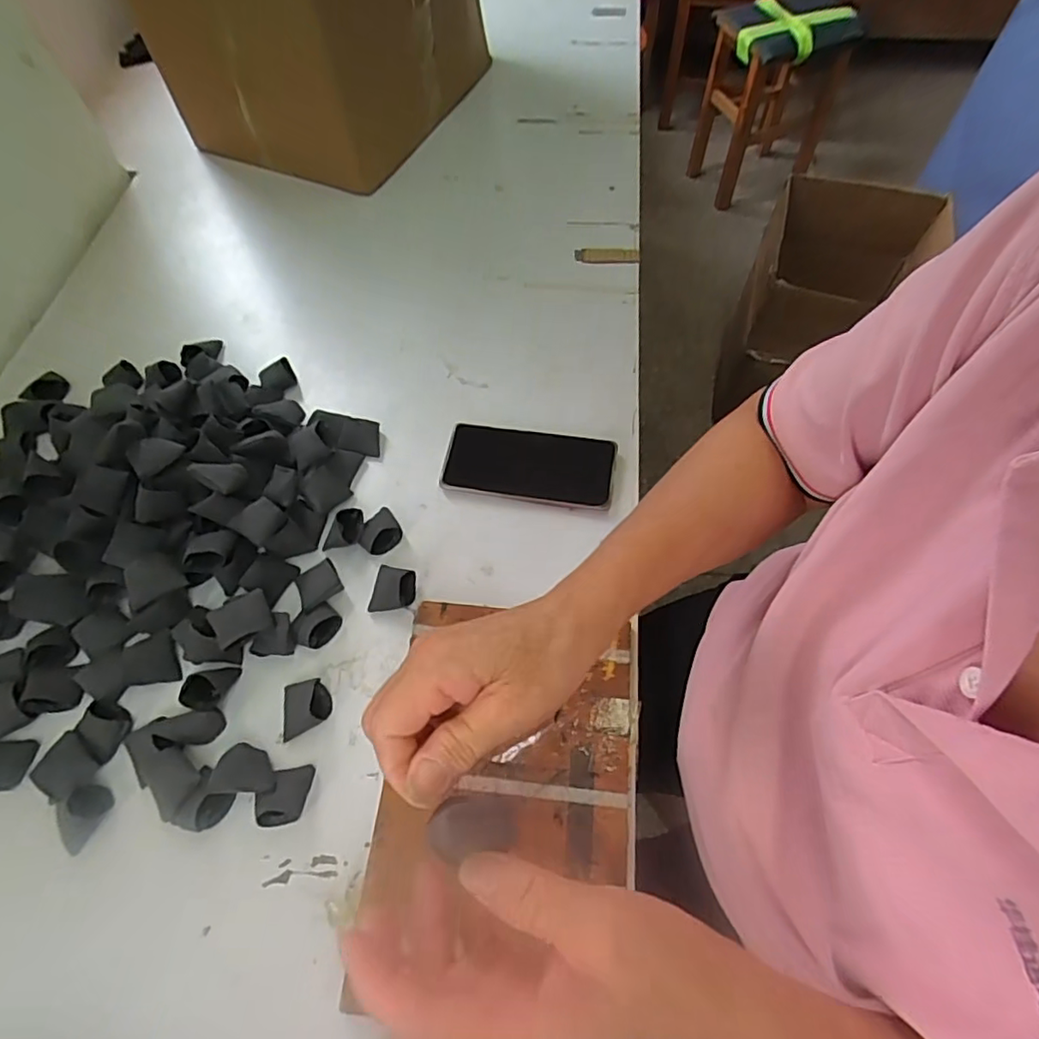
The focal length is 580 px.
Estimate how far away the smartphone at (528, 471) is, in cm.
55.2
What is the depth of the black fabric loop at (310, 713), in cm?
45.1
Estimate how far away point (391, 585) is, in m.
0.490
